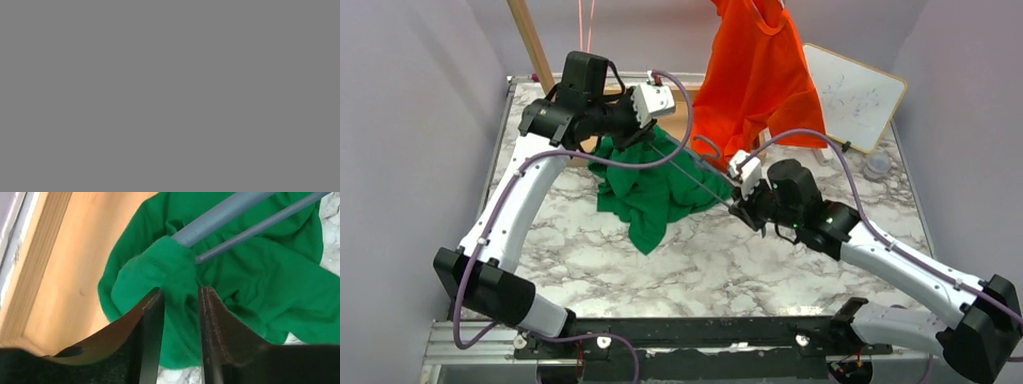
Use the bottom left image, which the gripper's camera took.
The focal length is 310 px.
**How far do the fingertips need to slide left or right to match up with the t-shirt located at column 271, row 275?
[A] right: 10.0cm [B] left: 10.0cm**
[A]

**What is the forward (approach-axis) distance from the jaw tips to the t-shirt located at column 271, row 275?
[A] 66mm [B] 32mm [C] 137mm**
[C]

